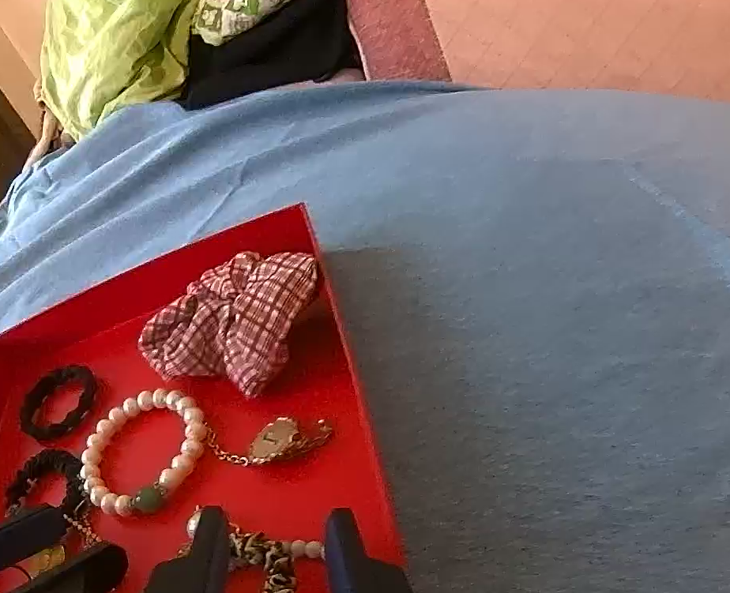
| foreground pick, the spot at pixel column 271, row 392 vs the spot at pixel column 214, row 172 | spot at pixel column 271, row 392 |
| the spot at pixel column 541, row 581 to the spot at pixel column 214, row 172 straight line (centimeters) | 40 |
| range the spot at pixel column 119, row 53 to the spot at pixel column 610, row 309 (centimeters) | 61 |
| the spot at pixel column 541, row 581 camera range (centimeters) | 13 |
| closer one (the spot at pixel column 119, row 53, the spot at pixel column 126, row 473) | spot at pixel column 126, row 473 |
| the spot at pixel column 610, row 309 distance to camera (centimeters) | 21 |
